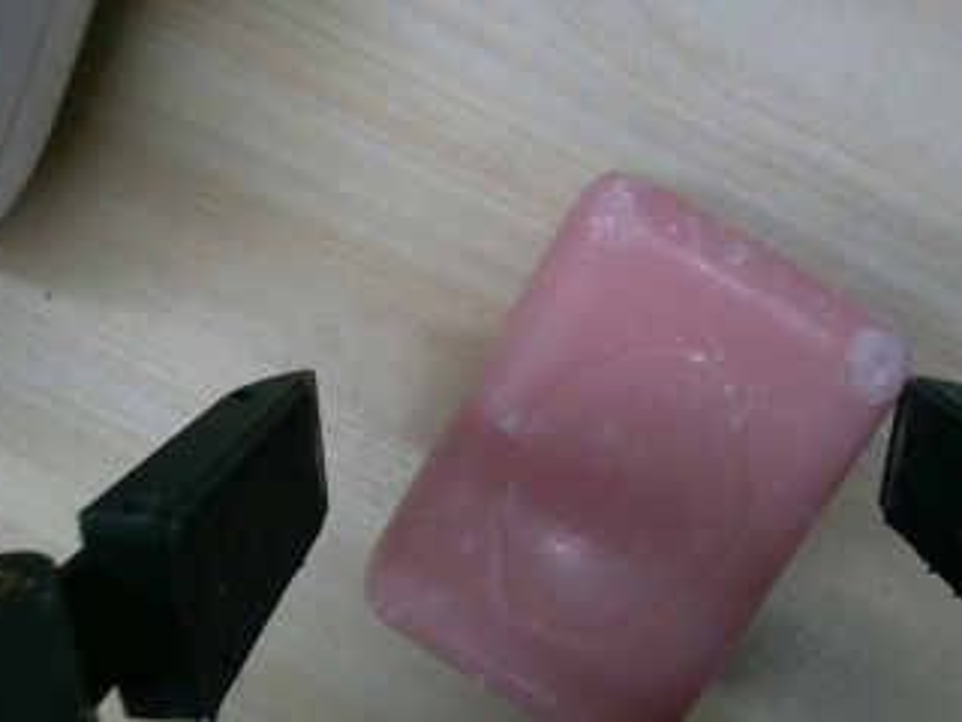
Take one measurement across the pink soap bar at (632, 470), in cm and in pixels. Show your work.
Real span ≈ 4.9 cm
Opposite edges: (480, 379), (784, 561)
Span in pixels = √((784 - 480)² + (561 - 379)²) = 354 px
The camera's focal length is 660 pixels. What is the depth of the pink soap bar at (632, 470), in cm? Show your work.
Distance = focal length · real span / span in pixels = 660 · 4.9 / 354 = 9.1 cm
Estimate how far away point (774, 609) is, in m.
0.118
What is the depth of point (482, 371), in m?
0.095
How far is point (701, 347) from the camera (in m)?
0.087
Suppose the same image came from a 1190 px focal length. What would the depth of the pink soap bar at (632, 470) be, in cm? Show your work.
Distance = focal length · real span / span in pixels = 1190 · 4.9 / 354 = 16.5 cm
